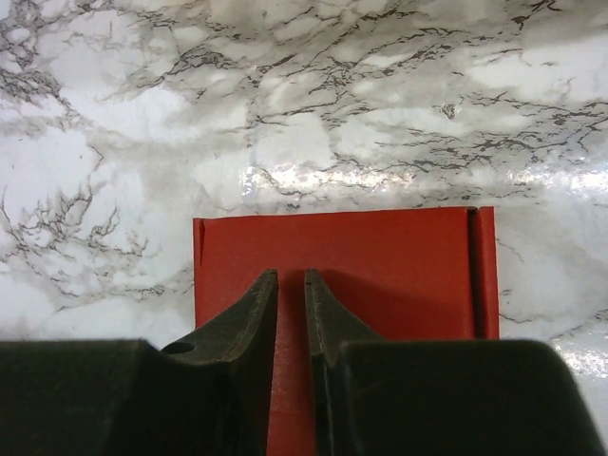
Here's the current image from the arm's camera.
[request] Say whether the red paper box located at (380, 275) sits closer to the lens than the spot at (6, 113) does. (yes/no)
[reply] yes
[request] When you look at this photo, can you tell me which of the two, the spot at (530, 313) or the spot at (20, 208), is positioned farther away from the camera that took it?
[reply] the spot at (20, 208)
[request] distance camera the spot at (111, 305)
(Unit: mm)
[reply] 239 millimetres
[request] Which one is closer up, the spot at (78, 240) or the spot at (263, 377)?
[reply] the spot at (263, 377)
[request] What distance is there between the red paper box located at (380, 275) and the spot at (111, 305)? (Unit: mm)
[reply] 184 millimetres
[request] what is distance of the spot at (50, 144) to the camera
(Unit: mm)
[reply] 256 millimetres
